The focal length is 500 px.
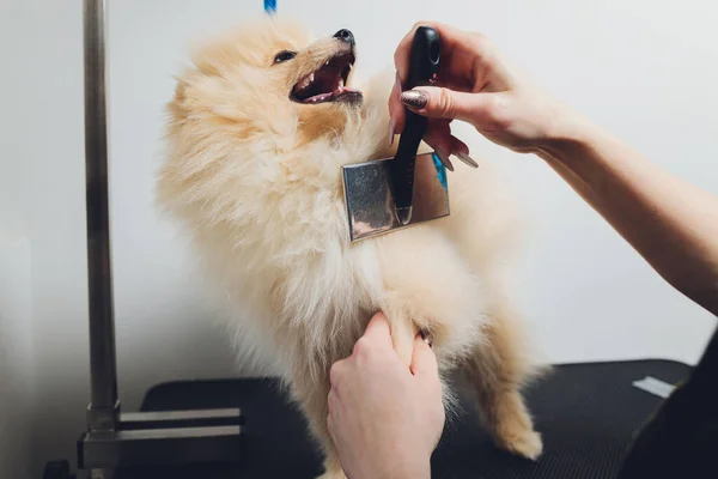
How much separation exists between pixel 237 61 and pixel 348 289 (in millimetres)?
347

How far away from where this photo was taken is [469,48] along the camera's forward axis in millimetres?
583

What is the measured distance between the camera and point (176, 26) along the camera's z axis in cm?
99

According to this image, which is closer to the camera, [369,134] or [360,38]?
[369,134]

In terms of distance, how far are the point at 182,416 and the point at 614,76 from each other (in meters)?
1.15

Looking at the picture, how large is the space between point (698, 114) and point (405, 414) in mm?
1115

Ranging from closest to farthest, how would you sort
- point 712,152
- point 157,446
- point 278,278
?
1. point 278,278
2. point 157,446
3. point 712,152

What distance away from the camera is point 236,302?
2.15ft

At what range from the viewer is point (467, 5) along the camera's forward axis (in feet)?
3.46

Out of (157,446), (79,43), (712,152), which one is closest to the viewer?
(157,446)

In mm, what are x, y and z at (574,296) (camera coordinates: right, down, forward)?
(532, 140, 1239)

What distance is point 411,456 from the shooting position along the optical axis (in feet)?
1.55

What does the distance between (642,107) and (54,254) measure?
1331 mm

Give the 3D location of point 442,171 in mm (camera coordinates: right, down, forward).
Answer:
(104, -84, 628)

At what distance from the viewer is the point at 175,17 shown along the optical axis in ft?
3.23

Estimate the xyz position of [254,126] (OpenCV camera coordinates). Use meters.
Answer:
(-0.13, -0.14, 0.62)

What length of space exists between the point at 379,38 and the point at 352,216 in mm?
615

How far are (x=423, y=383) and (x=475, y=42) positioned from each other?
1.27ft

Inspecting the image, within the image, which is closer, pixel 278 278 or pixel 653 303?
pixel 278 278

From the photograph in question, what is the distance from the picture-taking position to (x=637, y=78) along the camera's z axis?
3.76 ft

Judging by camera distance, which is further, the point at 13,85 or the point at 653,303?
the point at 653,303

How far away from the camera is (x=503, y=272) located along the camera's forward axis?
726 mm

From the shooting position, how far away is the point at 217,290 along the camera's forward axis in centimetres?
69
